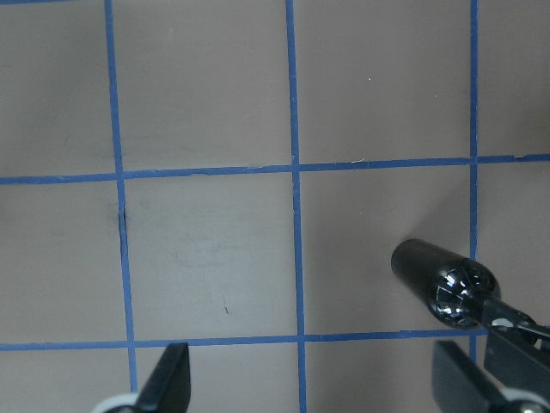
The point at (x=3, y=165) appears at a camera distance of 545mm.
From the viewpoint of this photo, the point at (x=148, y=172) is 544mm away.
The point at (x=212, y=59) is at a depth of 531mm.
distance from the point at (x=316, y=382) to the point at (x=422, y=313) is roughly 178mm
Judging by eye, the point at (x=422, y=313) is 555mm from the camera.
Seen from the camera, the point at (x=316, y=382) lies at a depth of 564mm.
The distance from the camera to the point at (x=58, y=318) is 561mm.
Looking through the camera, the point at (x=32, y=274) is about 556mm away.
